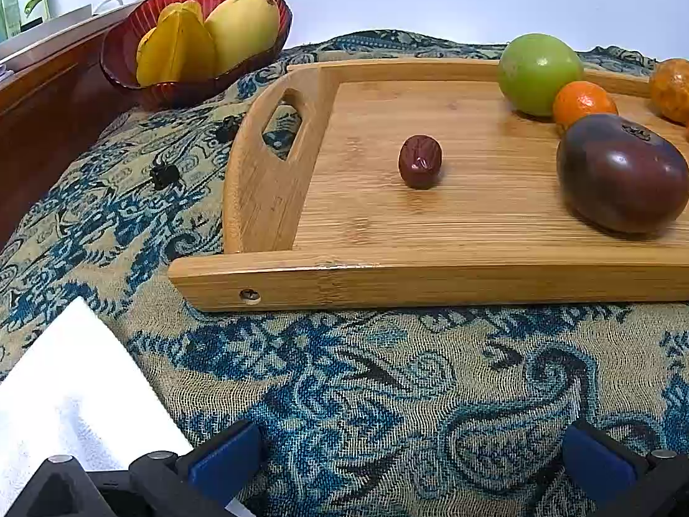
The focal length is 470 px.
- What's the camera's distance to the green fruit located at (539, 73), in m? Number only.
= 0.260
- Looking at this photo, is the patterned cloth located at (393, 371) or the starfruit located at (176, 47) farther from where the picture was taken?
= starfruit
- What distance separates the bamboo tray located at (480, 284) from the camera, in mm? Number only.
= 172
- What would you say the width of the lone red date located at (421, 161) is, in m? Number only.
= 0.021
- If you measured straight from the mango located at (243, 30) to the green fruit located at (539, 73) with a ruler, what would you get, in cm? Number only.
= 29.9
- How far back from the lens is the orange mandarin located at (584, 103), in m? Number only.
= 0.239
